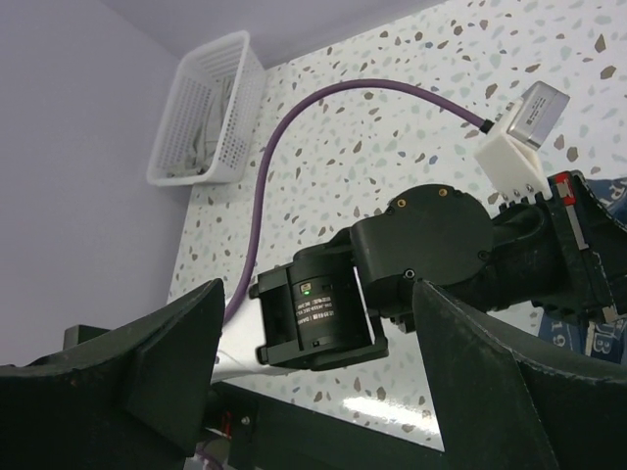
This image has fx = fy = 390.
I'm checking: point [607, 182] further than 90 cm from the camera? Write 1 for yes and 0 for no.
0
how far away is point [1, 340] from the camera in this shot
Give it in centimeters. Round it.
That's 70 cm.
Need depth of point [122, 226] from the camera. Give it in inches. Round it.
Somewhere near 34 in.
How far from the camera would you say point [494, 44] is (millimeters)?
It's 582 mm away.
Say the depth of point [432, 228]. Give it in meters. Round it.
It's 0.19 m away.
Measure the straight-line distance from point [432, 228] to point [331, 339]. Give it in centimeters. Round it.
Straight line: 10 cm.
